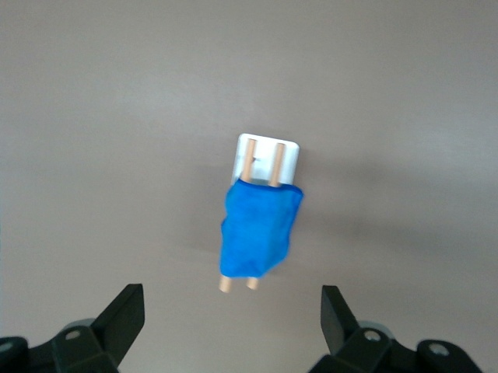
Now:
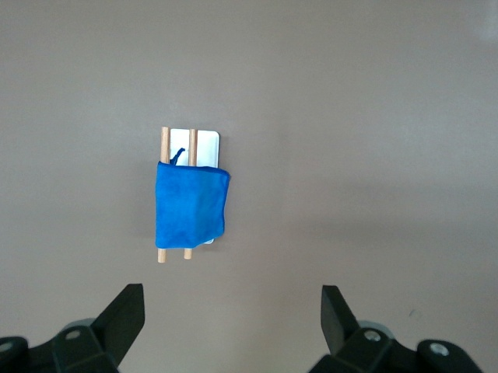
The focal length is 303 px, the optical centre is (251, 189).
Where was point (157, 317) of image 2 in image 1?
[200, 333]
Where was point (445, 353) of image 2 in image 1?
on the gripper
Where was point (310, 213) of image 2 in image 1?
[390, 246]
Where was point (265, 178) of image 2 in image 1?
[344, 201]
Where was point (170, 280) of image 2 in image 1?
[220, 297]
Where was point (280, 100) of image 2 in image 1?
[375, 114]
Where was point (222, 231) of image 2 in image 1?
[286, 254]
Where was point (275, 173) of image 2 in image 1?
[356, 197]
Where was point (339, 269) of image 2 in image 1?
[412, 311]
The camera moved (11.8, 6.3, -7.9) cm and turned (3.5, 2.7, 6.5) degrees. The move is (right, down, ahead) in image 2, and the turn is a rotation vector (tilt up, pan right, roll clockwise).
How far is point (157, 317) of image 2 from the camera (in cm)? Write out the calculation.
Match in image 1: (200, 333)
Lens distortion: small
With the camera's turn undone = (200, 333) rotated by (-3.5, -2.7, -6.5) degrees = (202, 364)
Disparity in y = 364 - 317 = 47 px
Pixels from centre = 364 - 189 = 175 px
Depth = (focal length * move down - pixels from centre * move ahead) / disparity = (303 * 6.3 - 175 * (-7.9)) / 47 = (1908.9 - (-1382.5)) / 47 = 3291.4 / 47 = 70.0 cm
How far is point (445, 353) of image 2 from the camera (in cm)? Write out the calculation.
Match in image 1: it moves with the camera, so can't triangulate
Estimated depth ≈ 9.4 cm
